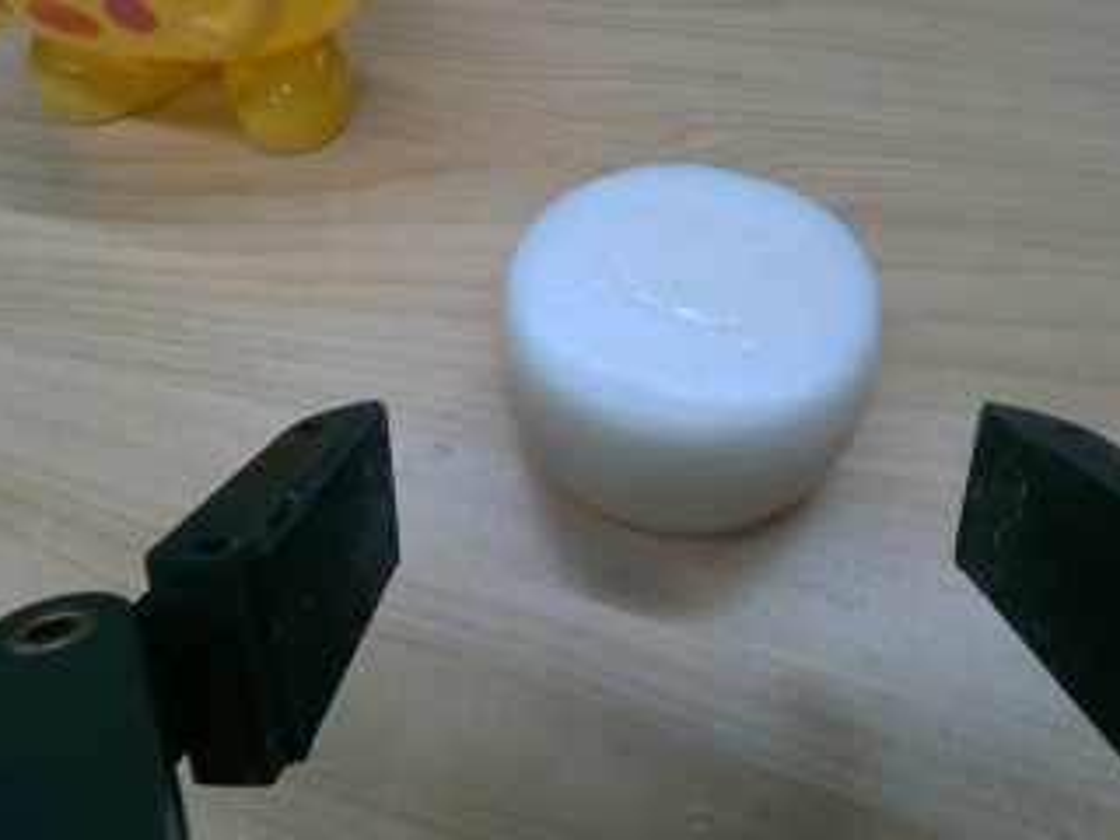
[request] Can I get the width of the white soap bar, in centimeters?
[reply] Roughly 5.9 cm.
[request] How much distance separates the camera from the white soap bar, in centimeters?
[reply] I'd estimate 12.1 cm.
